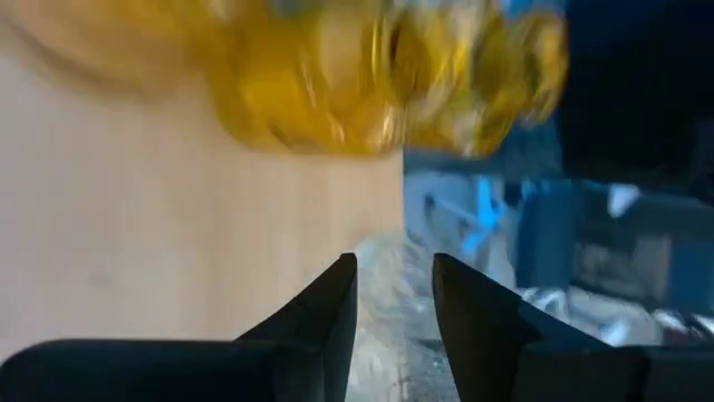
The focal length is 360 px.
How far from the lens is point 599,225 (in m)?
1.57

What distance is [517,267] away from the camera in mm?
1479

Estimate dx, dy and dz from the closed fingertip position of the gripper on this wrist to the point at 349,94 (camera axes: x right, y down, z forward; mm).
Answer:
(-14, -59, 20)

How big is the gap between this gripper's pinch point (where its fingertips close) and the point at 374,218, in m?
0.12

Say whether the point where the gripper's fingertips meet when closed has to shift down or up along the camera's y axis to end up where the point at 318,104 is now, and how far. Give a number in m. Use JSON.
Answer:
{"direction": "up", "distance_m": 0.056}

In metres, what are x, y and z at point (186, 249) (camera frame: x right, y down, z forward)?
(-0.076, 0.020, 0.158)

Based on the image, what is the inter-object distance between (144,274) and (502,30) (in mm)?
178

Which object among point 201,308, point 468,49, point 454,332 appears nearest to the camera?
point 454,332

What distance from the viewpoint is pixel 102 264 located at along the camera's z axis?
13.9 centimetres

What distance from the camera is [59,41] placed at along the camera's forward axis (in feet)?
0.40

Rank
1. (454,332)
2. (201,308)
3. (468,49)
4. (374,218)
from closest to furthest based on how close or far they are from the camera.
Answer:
(454,332) < (468,49) < (201,308) < (374,218)

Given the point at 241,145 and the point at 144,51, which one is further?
the point at 241,145

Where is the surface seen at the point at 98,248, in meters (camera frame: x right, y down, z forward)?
(-0.101, 0.017, 0.138)

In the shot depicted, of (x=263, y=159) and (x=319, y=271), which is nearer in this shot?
(x=263, y=159)

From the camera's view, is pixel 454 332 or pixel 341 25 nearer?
pixel 454 332

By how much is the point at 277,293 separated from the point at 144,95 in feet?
0.36

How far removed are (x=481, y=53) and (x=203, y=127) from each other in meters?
0.12

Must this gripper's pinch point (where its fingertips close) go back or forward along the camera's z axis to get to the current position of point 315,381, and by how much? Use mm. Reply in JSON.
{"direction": "back", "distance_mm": 58}

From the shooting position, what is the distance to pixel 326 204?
20.4 centimetres

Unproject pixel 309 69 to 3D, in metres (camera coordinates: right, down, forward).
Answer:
(-0.018, -0.048, 0.128)

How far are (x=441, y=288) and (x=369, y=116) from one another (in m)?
0.07

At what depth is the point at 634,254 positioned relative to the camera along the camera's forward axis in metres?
1.49

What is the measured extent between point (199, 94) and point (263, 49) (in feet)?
0.12

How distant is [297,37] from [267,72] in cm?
2.0

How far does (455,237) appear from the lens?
73.89 inches

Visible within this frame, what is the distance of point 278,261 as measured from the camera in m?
0.19

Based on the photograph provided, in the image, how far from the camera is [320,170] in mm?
198
